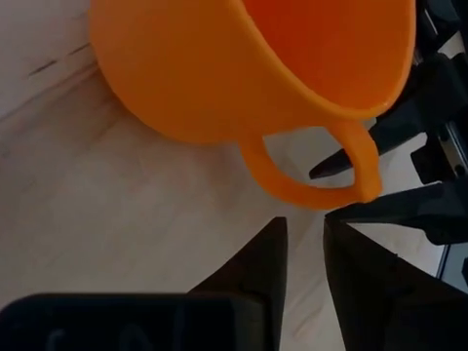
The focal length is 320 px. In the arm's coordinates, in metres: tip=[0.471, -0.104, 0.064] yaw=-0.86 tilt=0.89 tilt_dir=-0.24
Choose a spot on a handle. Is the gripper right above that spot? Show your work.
Handle: at (310, 196)
Going straight down, the gripper lands at: (207, 229)
Offset right in the picture ≈ 0.013 m
Offset up in the picture ≈ 0.014 m
Picture right, in the arm's axes = (cos(yaw), sin(yaw)) = (cos(-0.86), sin(-0.86)) = (0.652, -0.758)
Picture up, in the arm's axes = (-sin(yaw), cos(yaw)) = (0.758, 0.652)
Move = offset right × picture right + offset up × picture up = 0.013 × (0.652, -0.758) + 0.014 × (0.758, 0.652) = (0.019, -0.001) m
New position = tip + move = (0.471, -0.104) + (0.019, -0.001) = (0.490, -0.105) m
Length of the move = √(0.019² + (-0.001)²) = 0.019 m
Lined up (within 0.02 m)? 0.019 < 0.02, so yes
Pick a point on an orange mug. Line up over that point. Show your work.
Orange mug: at (236, 71)
Going straight down, the gripper lands at: (207, 229)
Offset right in the picture ≈ -0.041 m (measured parallel to the ground, though from here the point appears right of the landing spot)
Offset up in the picture ≈ 0.041 m
Picture right, in the arm's axes = (cos(yaw), sin(yaw)) = (cos(-0.86), sin(-0.86)) = (0.652, -0.758)
Picture up, in the arm's axes = (-sin(yaw), cos(yaw)) = (0.758, 0.652)
Move = offset right × picture right + offset up × picture up = -0.041 × (0.652, -0.758) + 0.041 × (0.758, 0.652) = (0.004, 0.058) m
New position = tip + move = (0.471, -0.104) + (0.004, 0.058) = (0.475, -0.046) m
Length of the move = √(0.004² + 0.058²) = 0.058 m
Lined up before moving (within 0.02 m)? 0.058 ≥ 0.02, so no
